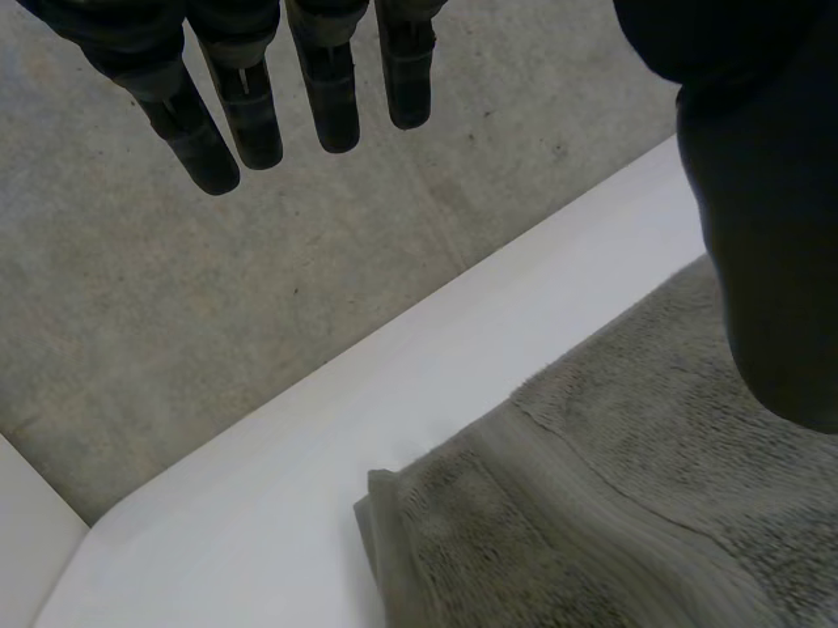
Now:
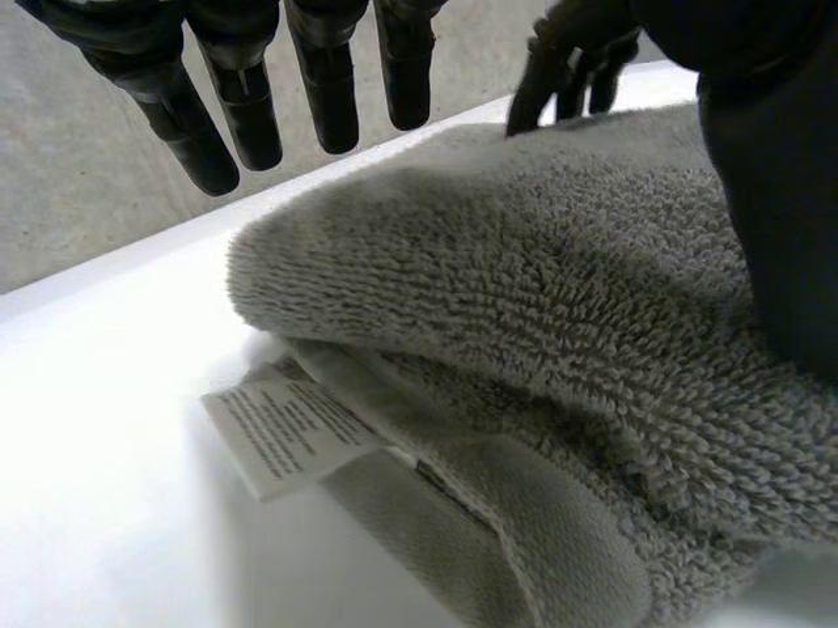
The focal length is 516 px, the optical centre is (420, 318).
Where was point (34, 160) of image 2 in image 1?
[354, 242]
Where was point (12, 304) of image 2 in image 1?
[361, 359]
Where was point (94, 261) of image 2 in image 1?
[402, 317]
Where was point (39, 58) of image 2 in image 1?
[354, 162]
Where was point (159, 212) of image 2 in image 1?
[442, 268]
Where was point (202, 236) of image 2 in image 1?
[495, 281]
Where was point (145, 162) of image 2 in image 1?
[429, 228]
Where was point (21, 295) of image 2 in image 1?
[360, 351]
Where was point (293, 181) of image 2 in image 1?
[548, 221]
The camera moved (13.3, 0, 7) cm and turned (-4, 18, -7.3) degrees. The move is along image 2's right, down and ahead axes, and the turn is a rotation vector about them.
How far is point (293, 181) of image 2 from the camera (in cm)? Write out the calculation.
In image 1: (548, 221)
Lens distortion: small
With the camera's turn undone = (548, 221) rotated by (4, -18, 7.3) degrees = (398, 193)
Shift in x = 398 - 293 = 105 px
Pixels from centre = 398 - 420 = -22 px
Depth = (focal length × move right - pixels from centre × move ahead) / shift = (516 × 13.3 - (-22) × 7) / 105 = (6862.8 - (-154)) / 105 = 7016.8 / 105 = 66.8 cm
